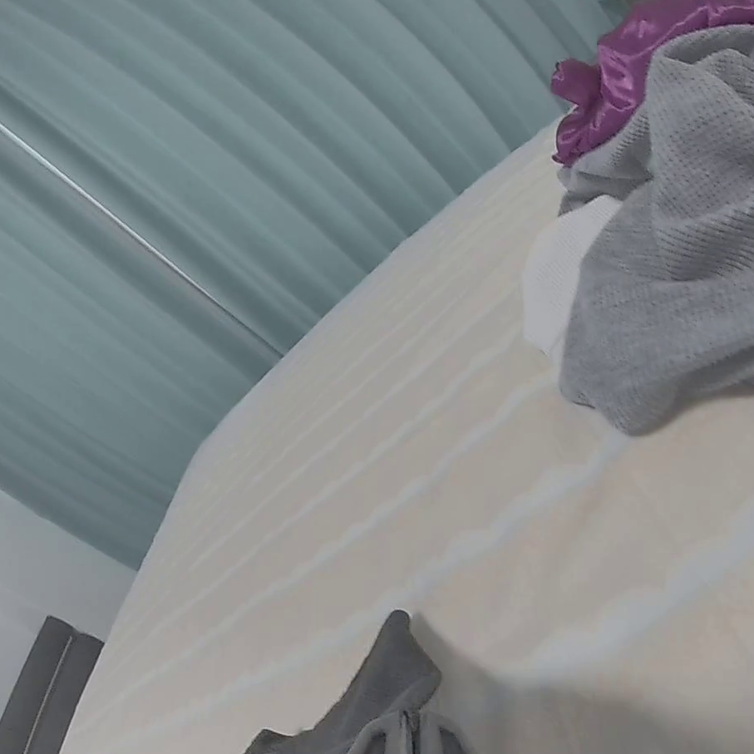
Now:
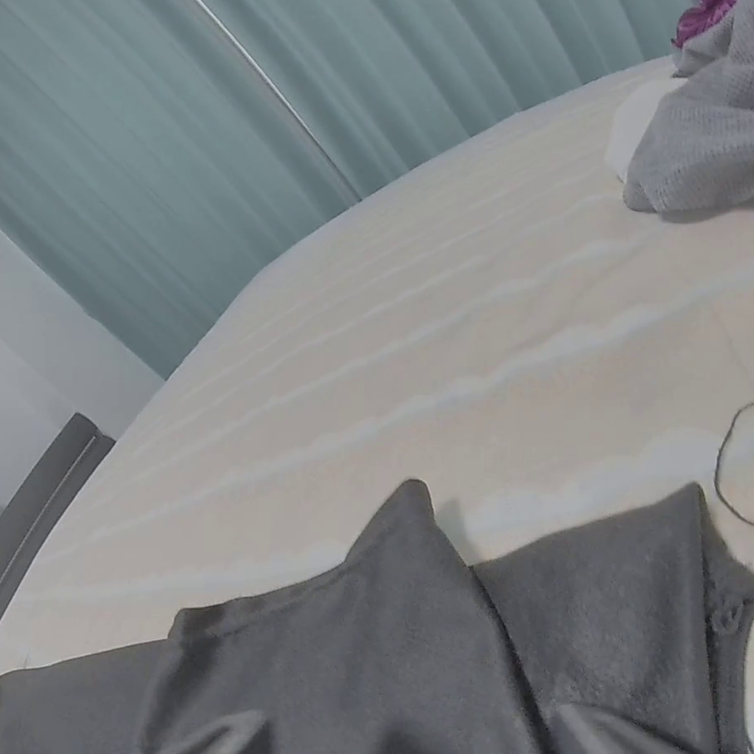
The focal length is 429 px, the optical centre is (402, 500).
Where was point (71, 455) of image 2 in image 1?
[51, 661]
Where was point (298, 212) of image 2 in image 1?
[222, 381]
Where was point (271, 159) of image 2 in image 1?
[184, 335]
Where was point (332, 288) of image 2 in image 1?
[274, 504]
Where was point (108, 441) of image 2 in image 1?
[90, 641]
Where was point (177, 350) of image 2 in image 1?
[138, 536]
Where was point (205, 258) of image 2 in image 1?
[143, 442]
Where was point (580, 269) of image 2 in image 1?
[544, 519]
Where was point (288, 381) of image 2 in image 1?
[256, 648]
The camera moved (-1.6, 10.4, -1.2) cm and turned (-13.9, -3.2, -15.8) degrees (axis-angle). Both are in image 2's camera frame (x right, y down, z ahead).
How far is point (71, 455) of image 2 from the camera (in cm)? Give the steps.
In image 1: (51, 661)
Lens distortion: too large to triangulate
Estimated depth ≈ 181.8 cm
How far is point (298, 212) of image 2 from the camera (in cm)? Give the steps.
In image 1: (222, 381)
Lens distortion: too large to triangulate
Estimated depth ≈ 129.4 cm
